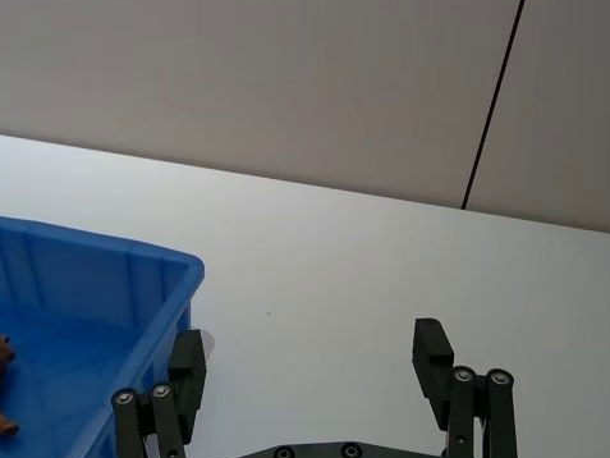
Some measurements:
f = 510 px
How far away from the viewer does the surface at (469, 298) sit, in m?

roughly 0.435 metres

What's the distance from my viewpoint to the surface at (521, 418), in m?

roughly 0.337 metres

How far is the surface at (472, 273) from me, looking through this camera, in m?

roughly 0.464 metres

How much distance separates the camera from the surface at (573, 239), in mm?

roughly 524 millimetres

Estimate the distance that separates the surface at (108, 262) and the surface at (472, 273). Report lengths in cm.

roughly 31.3 centimetres

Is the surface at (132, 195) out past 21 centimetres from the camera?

yep

